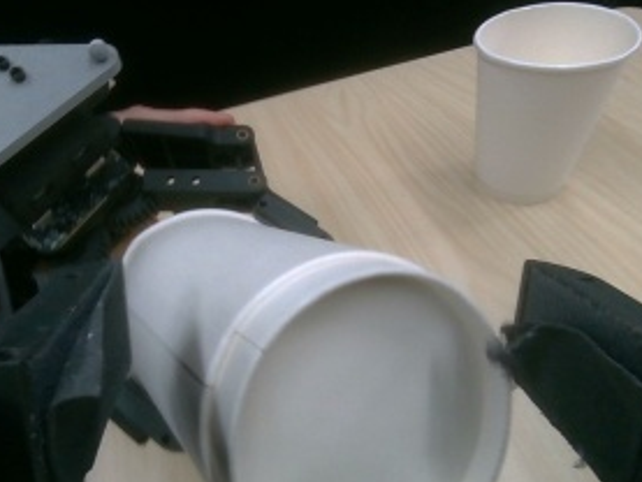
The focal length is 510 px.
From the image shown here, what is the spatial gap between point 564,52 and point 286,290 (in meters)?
0.33

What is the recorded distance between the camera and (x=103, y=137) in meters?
0.17

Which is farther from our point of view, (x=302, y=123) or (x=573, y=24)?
(x=302, y=123)

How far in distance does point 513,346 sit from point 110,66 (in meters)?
0.13

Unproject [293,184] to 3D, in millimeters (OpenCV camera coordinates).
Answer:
(-23, -44, 394)

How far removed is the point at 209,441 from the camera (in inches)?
3.66

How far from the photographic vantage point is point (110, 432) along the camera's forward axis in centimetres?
25.9

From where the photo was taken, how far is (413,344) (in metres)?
0.11

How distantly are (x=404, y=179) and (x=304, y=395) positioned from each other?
305 millimetres

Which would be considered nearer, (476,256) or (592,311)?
(592,311)

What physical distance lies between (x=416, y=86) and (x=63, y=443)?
46.6cm

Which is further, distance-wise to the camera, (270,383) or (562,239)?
(562,239)

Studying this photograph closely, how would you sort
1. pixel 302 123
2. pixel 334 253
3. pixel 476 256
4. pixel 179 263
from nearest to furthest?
pixel 334 253
pixel 179 263
pixel 476 256
pixel 302 123

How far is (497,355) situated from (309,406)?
0.126ft

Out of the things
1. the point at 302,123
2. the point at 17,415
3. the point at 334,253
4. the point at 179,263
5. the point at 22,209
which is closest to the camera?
the point at 17,415

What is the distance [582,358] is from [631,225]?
0.31 m

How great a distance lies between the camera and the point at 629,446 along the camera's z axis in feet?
0.24

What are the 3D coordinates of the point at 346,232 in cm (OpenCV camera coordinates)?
(1.7, -0.6, 35.3)

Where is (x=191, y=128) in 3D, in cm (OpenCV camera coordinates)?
(-5.3, -4.6, 20.2)

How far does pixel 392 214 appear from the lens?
364mm

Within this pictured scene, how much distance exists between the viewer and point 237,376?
91mm

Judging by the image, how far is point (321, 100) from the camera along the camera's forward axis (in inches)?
18.74

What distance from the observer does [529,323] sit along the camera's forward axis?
93 mm
